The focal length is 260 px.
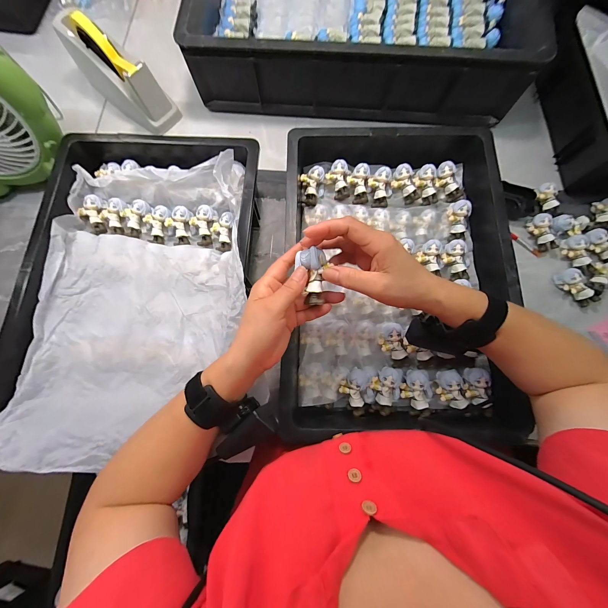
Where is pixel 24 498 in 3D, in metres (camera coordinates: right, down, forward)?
(-1.225, 0.851, 1.129)

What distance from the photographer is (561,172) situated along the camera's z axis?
1.413ft

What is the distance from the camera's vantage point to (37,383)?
334 millimetres

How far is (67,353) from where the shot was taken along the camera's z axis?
35.1 centimetres

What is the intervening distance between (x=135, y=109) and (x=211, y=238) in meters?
0.306

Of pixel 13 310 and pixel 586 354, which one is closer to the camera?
pixel 586 354

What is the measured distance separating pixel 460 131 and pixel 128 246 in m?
0.525

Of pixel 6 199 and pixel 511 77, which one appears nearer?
pixel 511 77

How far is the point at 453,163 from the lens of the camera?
1.338ft

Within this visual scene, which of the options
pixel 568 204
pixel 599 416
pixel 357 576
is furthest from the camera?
pixel 568 204

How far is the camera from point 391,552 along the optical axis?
0.599 feet

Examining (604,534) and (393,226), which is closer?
(604,534)

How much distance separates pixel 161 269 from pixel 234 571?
0.344 meters

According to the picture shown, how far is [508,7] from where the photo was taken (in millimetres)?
459

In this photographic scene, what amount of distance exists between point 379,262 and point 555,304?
35.0 centimetres

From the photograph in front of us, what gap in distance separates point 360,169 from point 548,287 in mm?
348

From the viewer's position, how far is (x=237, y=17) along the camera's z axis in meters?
0.478

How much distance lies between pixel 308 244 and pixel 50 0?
84.9cm

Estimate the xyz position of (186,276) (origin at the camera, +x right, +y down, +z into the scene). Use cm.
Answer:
(-16.8, -4.0, 36.9)

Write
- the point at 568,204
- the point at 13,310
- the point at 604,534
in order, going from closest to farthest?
the point at 604,534 → the point at 13,310 → the point at 568,204

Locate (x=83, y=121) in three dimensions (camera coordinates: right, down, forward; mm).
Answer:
(-425, -351, 495)

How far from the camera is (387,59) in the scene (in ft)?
1.293

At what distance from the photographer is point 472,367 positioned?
1.175 ft
